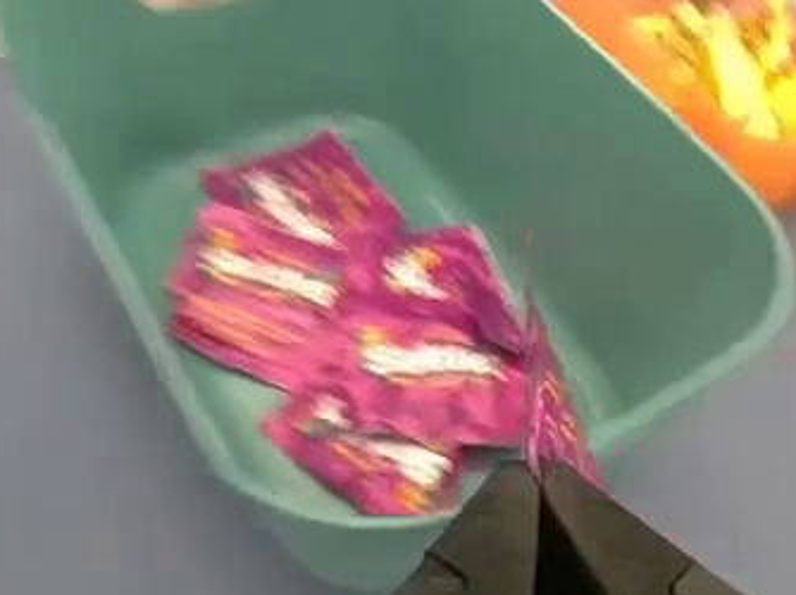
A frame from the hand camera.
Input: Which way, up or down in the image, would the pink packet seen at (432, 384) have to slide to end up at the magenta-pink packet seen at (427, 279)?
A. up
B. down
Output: A
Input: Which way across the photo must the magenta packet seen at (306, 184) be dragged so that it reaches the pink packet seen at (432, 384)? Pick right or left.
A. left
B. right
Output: B
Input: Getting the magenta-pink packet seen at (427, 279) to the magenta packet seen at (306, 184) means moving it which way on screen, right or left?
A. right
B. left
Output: B
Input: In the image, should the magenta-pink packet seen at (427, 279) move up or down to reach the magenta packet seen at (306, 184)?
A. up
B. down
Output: A
